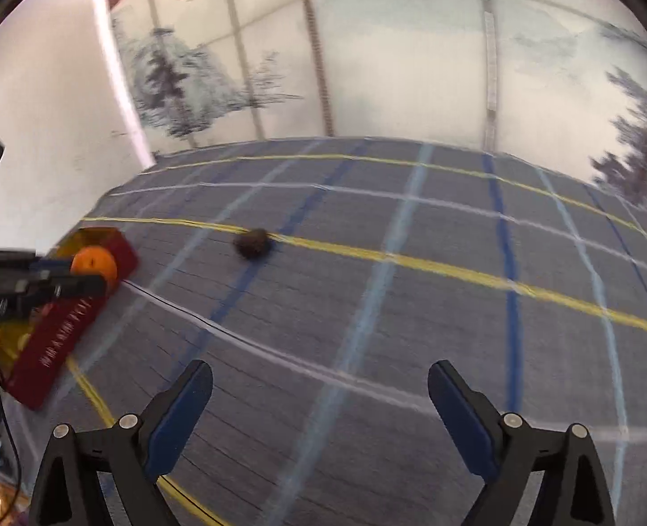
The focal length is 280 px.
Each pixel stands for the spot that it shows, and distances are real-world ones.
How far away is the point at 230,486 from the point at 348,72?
0.888 meters

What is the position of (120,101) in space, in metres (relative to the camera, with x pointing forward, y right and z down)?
(1.236, -1.344, -1.129)

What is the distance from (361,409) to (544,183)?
0.410 metres

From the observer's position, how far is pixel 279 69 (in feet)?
2.661

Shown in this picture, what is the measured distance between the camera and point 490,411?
0.211 ft

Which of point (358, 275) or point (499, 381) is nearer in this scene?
point (499, 381)

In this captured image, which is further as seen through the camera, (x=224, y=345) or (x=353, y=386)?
(x=224, y=345)

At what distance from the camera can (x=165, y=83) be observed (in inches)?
43.06

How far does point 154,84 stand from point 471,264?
5.744 ft

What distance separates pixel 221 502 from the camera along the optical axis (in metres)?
0.094

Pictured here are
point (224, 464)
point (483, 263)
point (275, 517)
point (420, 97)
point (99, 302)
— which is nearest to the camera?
point (275, 517)

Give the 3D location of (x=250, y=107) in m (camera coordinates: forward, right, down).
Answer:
(1.072, -0.322, -0.708)

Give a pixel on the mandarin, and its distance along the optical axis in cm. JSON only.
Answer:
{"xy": [94, 261], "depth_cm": 21.4}

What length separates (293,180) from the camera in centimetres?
36.4

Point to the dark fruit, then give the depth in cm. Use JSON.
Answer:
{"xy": [253, 243], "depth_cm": 22.9}

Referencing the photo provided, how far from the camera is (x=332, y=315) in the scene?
18.3 cm

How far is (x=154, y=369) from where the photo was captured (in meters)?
0.163

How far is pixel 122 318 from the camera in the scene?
20.7cm

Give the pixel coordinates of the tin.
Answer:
[67, 322]

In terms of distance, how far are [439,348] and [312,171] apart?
0.305 metres
